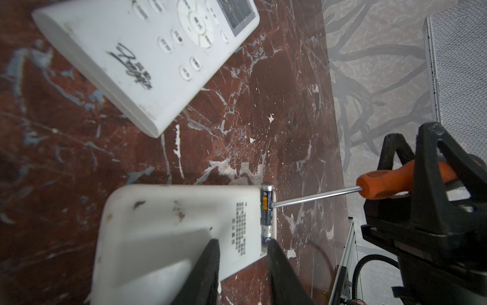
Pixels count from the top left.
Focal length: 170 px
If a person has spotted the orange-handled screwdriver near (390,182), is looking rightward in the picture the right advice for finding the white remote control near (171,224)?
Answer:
no
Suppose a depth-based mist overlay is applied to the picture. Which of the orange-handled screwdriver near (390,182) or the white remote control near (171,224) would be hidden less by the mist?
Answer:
the white remote control
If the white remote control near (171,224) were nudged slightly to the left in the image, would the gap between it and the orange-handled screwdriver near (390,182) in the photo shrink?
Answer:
no
